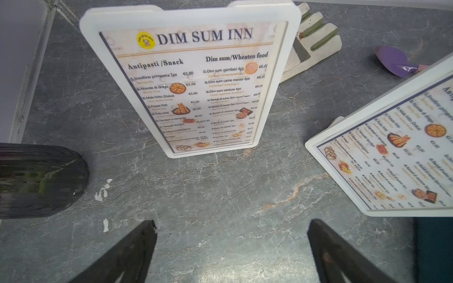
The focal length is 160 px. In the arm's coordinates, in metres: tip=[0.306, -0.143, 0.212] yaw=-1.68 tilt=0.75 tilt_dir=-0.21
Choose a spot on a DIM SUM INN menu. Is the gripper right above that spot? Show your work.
DIM SUM INN menu: pixel (392, 156)
Where the gripper would land: (218, 201)
Gap right in the picture ≈ 0.236 m
Gap up in the picture ≈ 0.060 m
Picture right, in the arm's axes = (cos(yaw), sin(yaw)) = (cos(-1.68), sin(-1.68)) = (-0.109, -0.994)
Picture up, in the arm's axes = (-sin(yaw), cos(yaw)) = (0.994, -0.109)
Move = gap right · picture right + gap up · picture up = 0.236 · (-0.109, -0.994) + 0.060 · (0.994, -0.109) = (0.034, -0.241) m
Target = tip + move = (0.306, -0.143) + (0.034, -0.241) = (0.340, -0.384) m
Distance to move = √(0.034² + (-0.241)²) = 0.243 m
Lined up (within 0.02 m)? 0.243 ≥ 0.02, so no
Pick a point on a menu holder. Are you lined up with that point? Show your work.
Menu holder: pixel (195, 64)
Where the gripper would land: (218, 201)
Gap right in the picture ≈ -0.028 m
Gap up in the picture ≈ 0.128 m
Picture right, in the arm's axes = (cos(yaw), sin(yaw)) = (cos(-1.68), sin(-1.68)) = (-0.109, -0.994)
Picture up, in the arm's axes = (-sin(yaw), cos(yaw)) = (0.994, -0.109)
Move = gap right · picture right + gap up · picture up = -0.028 · (-0.109, -0.994) + 0.128 · (0.994, -0.109) = (0.130, 0.014) m
Target = tip + move = (0.306, -0.143) + (0.130, 0.014) = (0.436, -0.129) m
Distance to move = √(0.130² + 0.014²) = 0.131 m
Lined up (within 0.02 m)? 0.131 ≥ 0.02, so no
